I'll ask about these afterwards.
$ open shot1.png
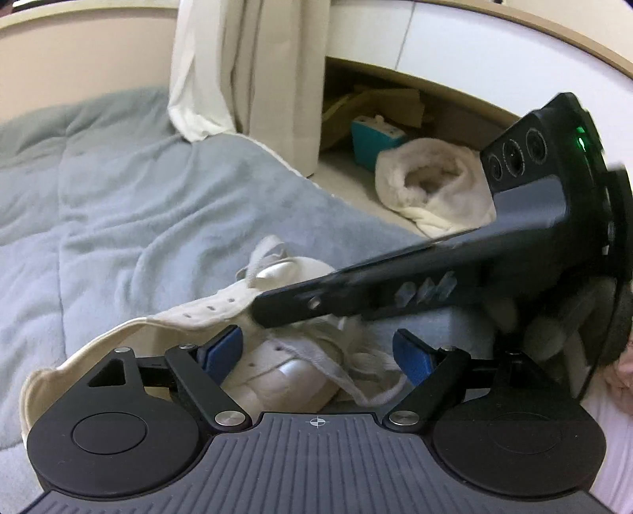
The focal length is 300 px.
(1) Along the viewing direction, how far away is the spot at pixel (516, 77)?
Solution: 28.9 cm
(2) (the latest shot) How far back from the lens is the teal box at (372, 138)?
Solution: 71.6 cm
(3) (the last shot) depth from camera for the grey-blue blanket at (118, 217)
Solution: 28.3 cm
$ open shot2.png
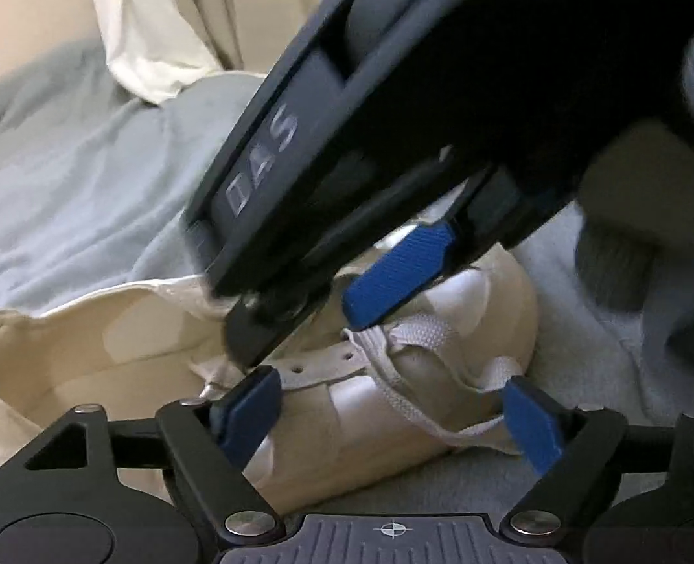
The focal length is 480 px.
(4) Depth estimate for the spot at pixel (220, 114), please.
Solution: 45.7 cm
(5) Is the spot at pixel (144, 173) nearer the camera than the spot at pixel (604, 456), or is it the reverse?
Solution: the spot at pixel (604, 456)
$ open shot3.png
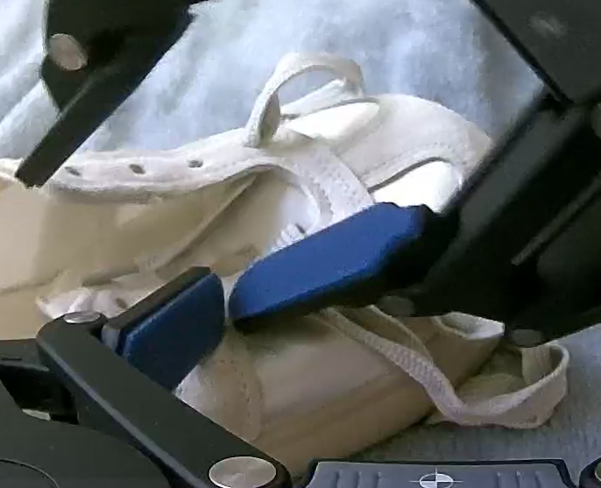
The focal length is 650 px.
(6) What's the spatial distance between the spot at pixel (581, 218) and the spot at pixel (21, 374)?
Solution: 9.1 cm
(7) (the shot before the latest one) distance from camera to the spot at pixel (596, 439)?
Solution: 8.3 cm
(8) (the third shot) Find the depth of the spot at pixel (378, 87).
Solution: 30.1 cm
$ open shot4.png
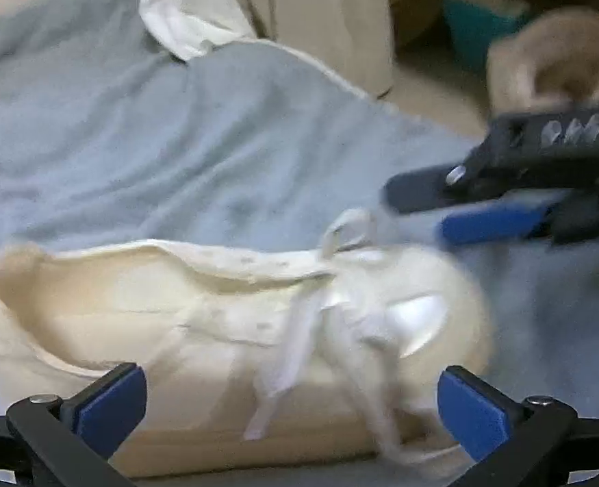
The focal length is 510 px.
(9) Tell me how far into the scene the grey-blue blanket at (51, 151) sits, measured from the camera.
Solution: 38.0 cm
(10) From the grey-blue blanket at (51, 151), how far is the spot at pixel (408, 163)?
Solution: 28.5 cm
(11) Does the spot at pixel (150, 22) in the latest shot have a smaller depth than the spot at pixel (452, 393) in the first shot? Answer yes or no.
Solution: no
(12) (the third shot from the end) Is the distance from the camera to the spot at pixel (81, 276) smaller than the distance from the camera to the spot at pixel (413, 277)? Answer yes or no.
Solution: no
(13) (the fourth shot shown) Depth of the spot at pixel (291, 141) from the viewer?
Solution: 40.5 cm
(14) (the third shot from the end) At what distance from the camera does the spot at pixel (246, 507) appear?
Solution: 6.7 cm
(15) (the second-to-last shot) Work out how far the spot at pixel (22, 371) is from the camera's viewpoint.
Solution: 9.5 cm
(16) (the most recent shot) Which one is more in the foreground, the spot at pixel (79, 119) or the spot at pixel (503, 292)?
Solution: the spot at pixel (503, 292)
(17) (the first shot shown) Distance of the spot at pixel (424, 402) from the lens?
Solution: 6.6 cm
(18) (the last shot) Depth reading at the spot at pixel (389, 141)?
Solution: 40.6 cm
